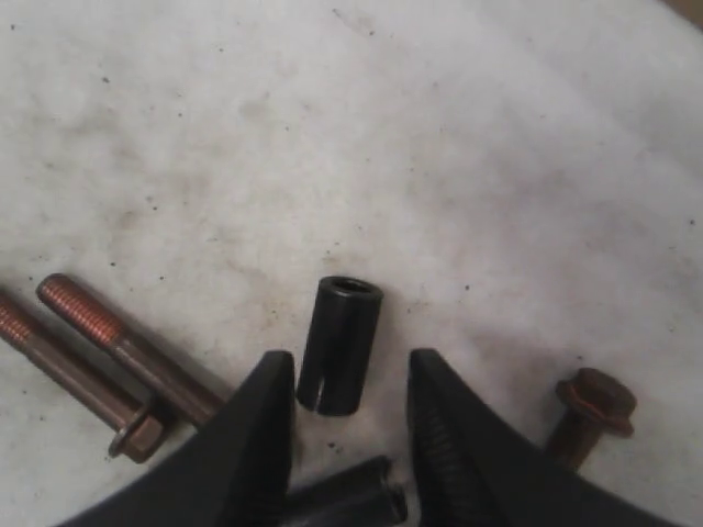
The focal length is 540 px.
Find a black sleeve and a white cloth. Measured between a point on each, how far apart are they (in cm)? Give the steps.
Black sleeve: at (341, 329), depth ≈ 14.0 cm
White cloth: at (494, 165), depth ≈ 14.6 cm
Difference in the image plane ≈ 6.0 cm
Depth difference = 14.6 - 14.0 = 0.6 cm
Distance = √(difference in the image plane² + depth difference²) = √(6.0² + 0.6²) = 6.0 cm
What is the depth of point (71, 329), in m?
0.16
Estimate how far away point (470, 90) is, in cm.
14.5
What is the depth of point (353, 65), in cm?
14.7
